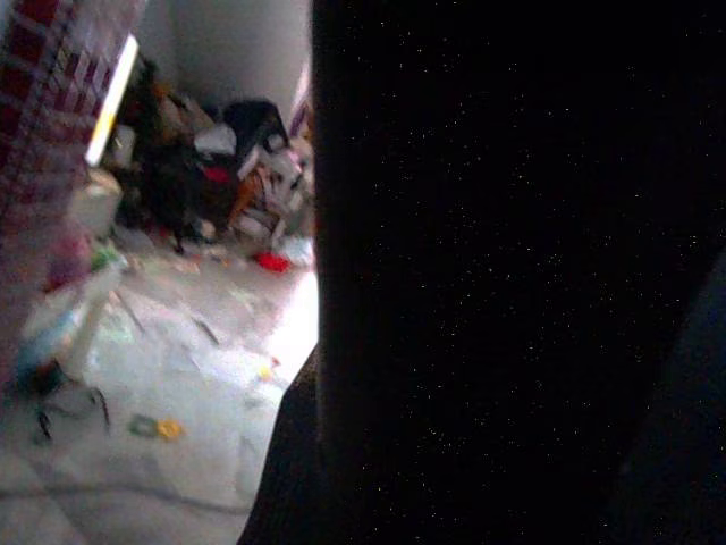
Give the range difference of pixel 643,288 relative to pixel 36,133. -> About -54.6 cm
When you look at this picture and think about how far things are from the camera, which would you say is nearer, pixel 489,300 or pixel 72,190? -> Pixel 489,300
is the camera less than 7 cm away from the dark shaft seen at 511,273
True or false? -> True
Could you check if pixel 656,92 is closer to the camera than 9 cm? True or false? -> True
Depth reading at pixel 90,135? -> About 72.8 cm
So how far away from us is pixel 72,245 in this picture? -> About 97.8 cm
